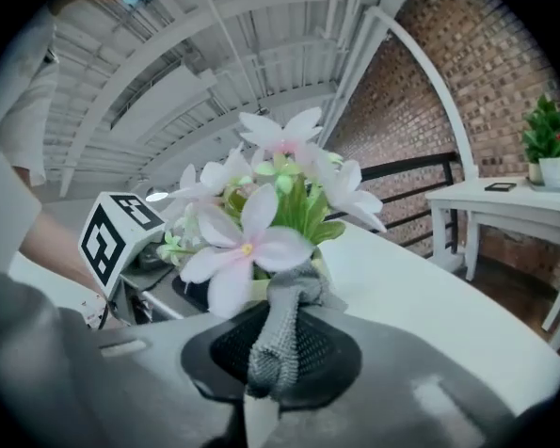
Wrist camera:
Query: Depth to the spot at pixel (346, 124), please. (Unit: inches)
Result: 97.7
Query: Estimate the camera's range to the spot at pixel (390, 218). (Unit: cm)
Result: 208.6
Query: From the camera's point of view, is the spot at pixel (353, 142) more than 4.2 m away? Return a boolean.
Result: false
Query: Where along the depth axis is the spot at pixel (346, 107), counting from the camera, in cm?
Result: 218.6
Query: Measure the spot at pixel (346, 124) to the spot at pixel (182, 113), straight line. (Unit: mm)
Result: 2987
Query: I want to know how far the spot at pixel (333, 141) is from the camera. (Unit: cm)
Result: 345.5
